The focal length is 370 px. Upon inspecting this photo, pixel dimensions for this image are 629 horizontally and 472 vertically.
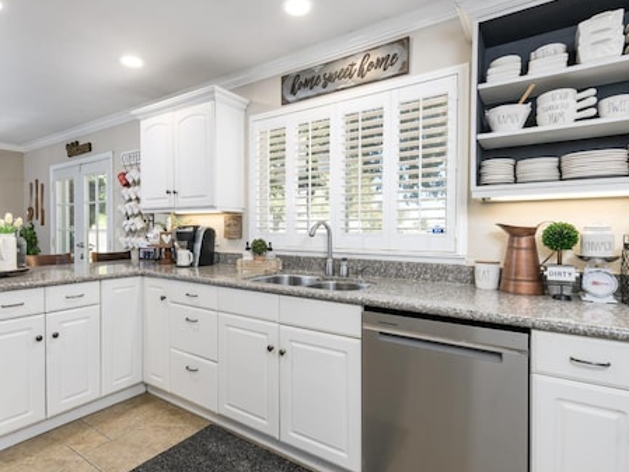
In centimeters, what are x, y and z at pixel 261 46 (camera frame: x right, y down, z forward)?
(-39, -134, 260)

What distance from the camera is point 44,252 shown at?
503 cm

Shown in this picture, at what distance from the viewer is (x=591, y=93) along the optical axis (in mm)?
1670

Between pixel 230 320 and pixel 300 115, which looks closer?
pixel 230 320

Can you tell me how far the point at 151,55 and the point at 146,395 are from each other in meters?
2.53

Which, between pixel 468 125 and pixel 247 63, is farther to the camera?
pixel 247 63

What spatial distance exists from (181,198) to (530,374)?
8.56ft

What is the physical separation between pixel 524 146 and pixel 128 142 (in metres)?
3.84

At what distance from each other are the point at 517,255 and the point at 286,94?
191cm

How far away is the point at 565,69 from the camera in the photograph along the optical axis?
1.66 meters

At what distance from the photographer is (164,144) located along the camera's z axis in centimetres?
309

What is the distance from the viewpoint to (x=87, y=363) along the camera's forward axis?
228cm

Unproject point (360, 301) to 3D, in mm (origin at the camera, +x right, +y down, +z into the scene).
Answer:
(201, 296, 1686)

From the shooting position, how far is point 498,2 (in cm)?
173

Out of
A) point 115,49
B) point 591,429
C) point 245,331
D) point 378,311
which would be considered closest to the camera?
point 591,429

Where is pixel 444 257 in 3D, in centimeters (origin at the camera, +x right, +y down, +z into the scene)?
(73, 12, 217)

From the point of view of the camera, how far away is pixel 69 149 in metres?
4.61

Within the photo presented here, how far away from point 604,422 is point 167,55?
125 inches

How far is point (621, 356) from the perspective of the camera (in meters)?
1.23

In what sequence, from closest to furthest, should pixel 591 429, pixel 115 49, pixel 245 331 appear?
pixel 591 429 → pixel 245 331 → pixel 115 49

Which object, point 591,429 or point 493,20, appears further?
point 493,20

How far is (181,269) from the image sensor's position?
8.95ft

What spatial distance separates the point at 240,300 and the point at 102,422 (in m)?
1.25
